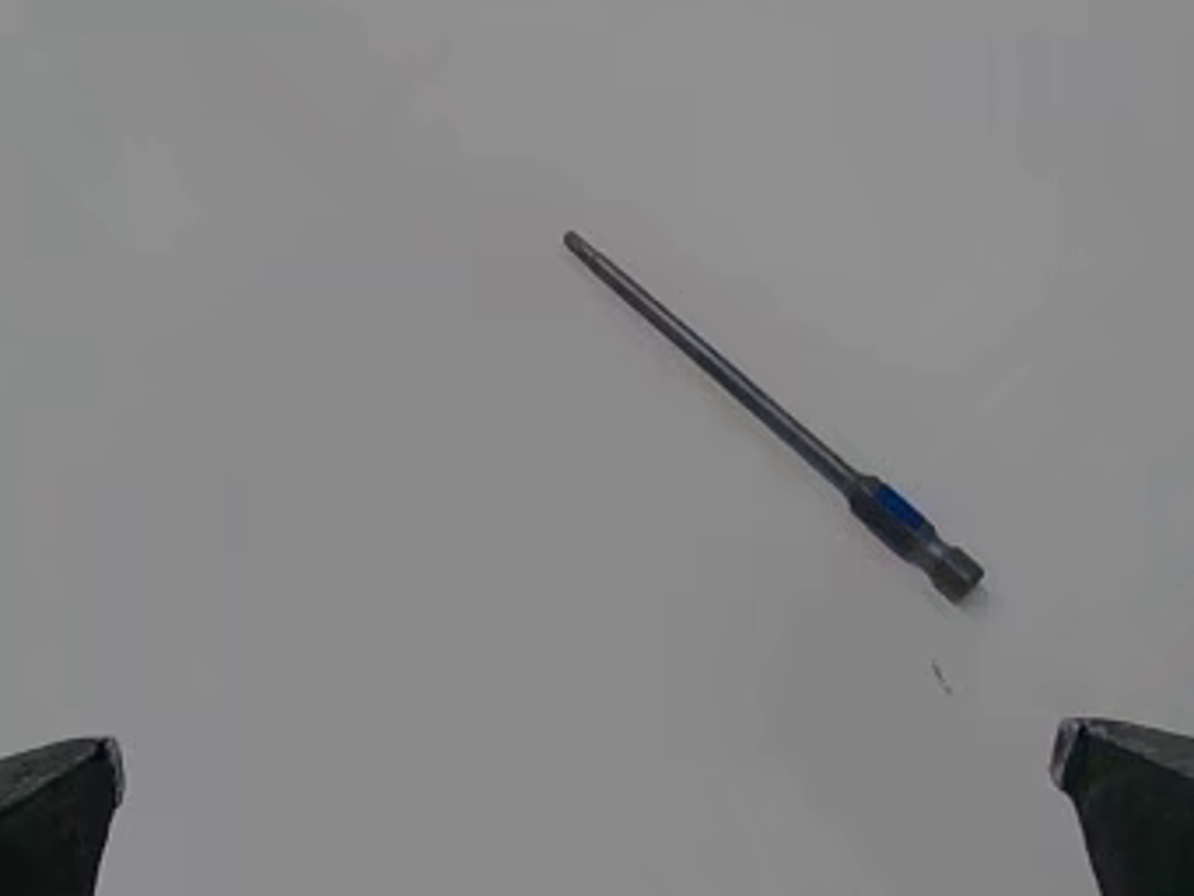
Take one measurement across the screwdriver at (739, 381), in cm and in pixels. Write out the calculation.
True size ≈ 9.4 cm
Opposite edges: (573, 232), (971, 590)
Size in the image = √((971 - 573)² + (590 - 232)²) = 535 px
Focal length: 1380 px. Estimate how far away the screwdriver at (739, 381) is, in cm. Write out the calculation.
Depth = focal length · true size / size in the image = 1380 · 9.4 / 535 = 24.2 cm
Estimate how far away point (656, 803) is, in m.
0.19
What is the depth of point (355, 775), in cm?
18.9
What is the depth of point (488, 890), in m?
0.18
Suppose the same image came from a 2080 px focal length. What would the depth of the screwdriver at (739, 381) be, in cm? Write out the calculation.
Depth = focal length · true size / size in the image = 2080 · 9.4 / 535 = 36.5 cm
